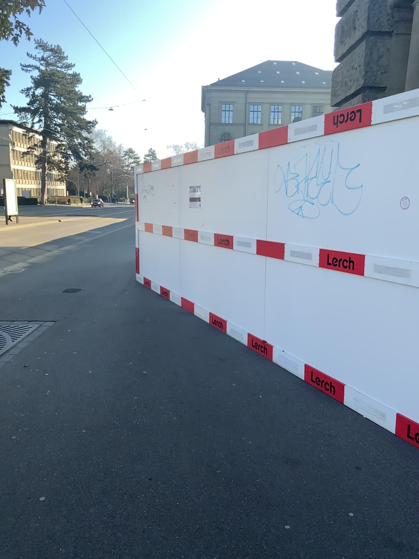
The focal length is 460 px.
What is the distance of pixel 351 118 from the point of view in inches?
125

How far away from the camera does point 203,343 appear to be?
482 centimetres

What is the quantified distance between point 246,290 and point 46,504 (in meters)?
2.93

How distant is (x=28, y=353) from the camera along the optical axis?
14.9 ft

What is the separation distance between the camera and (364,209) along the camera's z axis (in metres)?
3.15

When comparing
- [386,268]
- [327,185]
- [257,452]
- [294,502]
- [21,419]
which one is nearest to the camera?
[294,502]

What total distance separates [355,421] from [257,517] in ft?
4.24

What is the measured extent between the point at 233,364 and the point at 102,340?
1466mm

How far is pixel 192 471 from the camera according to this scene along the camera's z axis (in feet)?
8.53

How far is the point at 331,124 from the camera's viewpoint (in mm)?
3389

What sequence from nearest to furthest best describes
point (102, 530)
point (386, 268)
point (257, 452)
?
point (102, 530)
point (257, 452)
point (386, 268)

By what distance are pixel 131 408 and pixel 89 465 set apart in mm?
763

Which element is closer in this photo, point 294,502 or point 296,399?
point 294,502

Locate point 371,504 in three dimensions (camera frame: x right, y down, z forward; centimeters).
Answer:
(81, 115, 230)

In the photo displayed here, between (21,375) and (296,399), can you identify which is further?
(21,375)

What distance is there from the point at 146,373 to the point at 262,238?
166 centimetres

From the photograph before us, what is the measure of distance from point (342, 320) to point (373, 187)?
1.01m

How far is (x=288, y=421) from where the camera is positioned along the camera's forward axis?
127 inches

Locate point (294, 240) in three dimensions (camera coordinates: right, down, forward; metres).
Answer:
(0.74, -0.28, 3.98)

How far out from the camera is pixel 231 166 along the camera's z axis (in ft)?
16.0

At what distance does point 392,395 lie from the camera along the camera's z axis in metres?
2.99

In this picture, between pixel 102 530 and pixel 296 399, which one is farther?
pixel 296 399

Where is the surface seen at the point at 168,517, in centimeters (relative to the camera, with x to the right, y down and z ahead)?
(-19, 116, 221)
